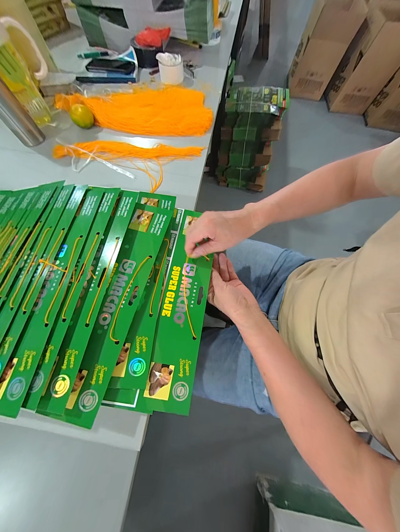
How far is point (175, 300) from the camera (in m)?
0.325
